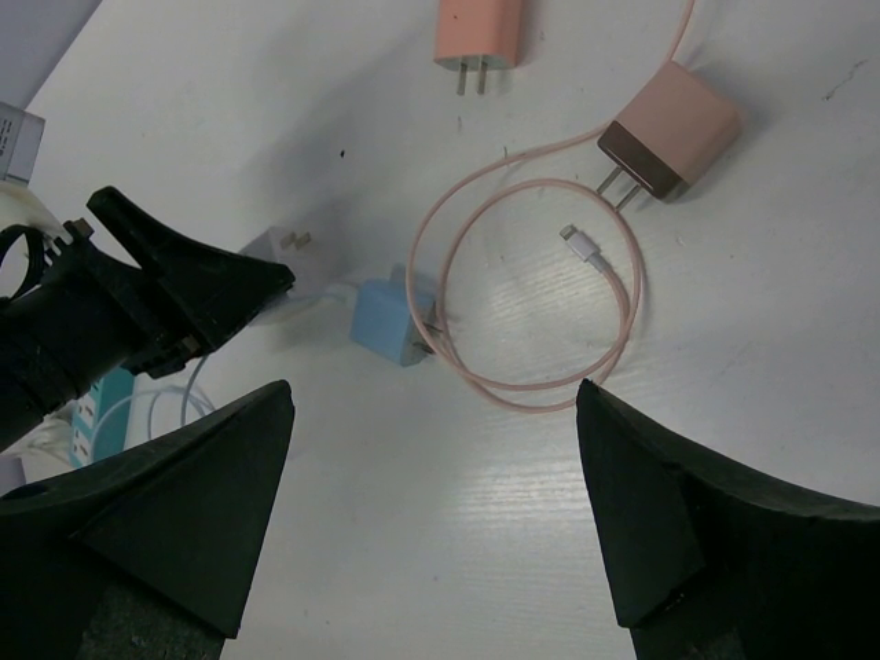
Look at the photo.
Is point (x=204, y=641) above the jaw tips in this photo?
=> no
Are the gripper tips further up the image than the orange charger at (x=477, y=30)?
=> no
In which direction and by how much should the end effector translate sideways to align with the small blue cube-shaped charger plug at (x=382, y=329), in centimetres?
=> 3.6 left
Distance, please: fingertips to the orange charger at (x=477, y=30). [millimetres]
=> 205
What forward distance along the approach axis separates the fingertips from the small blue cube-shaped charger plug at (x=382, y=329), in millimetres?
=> 123
